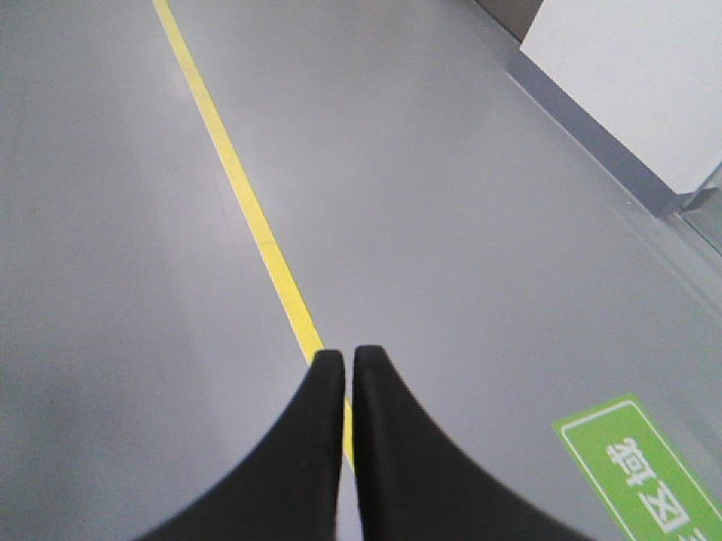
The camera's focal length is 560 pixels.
What's the length of the vector from the point at (159, 260) to the green floor sign seen at (643, 475)? I need it in centimeters.
125
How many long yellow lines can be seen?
There is one long yellow line.
Range to the green floor sign seen at (643, 475)? I need it in centimeters.
129
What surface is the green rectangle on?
The grey floor
Distance, the grey floor seen at (474, 249) to the point at (425, 404)? I need it in centimeters.
58
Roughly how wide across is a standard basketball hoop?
About 45 cm (18 inches)
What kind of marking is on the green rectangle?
White Chinese characters
